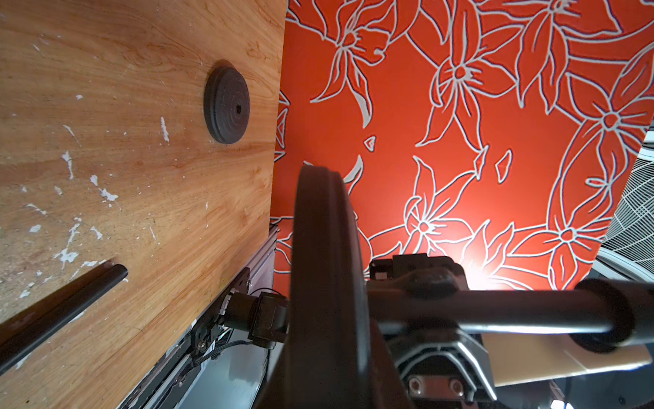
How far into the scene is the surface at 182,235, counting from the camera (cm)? It's about 36.1 centimetres away.
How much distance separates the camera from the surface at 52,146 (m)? Somewhere near 0.192 metres.
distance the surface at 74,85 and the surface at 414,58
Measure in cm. 67.0 centimetres
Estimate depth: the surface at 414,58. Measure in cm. Depth: 63.2 centimetres.
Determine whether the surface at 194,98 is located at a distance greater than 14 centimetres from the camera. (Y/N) Y
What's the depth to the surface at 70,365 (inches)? Close to 9.5 inches.
